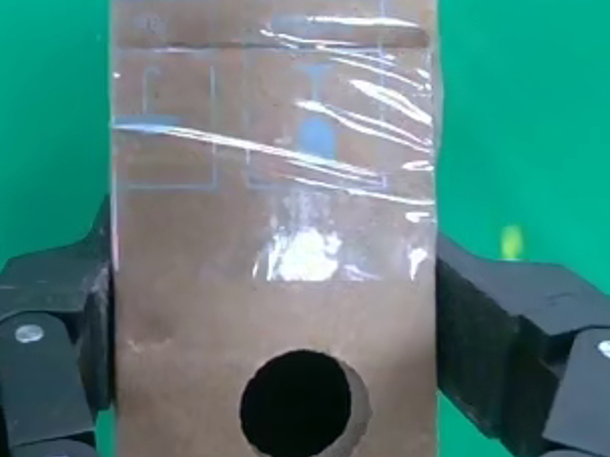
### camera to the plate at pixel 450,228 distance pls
I don't see the plate anywhere in the frame.

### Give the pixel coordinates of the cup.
I don't see the cup anywhere in the frame.

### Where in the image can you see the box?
277,113

